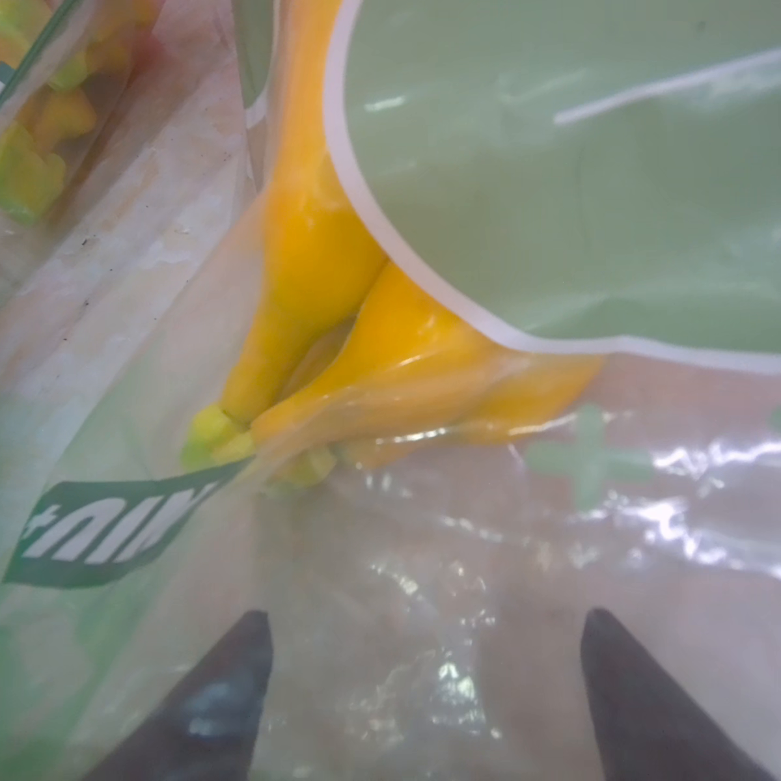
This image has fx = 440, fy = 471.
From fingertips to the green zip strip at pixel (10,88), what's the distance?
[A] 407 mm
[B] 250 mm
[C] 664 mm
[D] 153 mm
B
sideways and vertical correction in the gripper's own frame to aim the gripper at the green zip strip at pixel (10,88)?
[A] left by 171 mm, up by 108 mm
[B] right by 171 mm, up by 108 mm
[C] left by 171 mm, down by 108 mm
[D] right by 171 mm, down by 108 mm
A
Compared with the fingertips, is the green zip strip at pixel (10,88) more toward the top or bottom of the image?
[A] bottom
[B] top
B
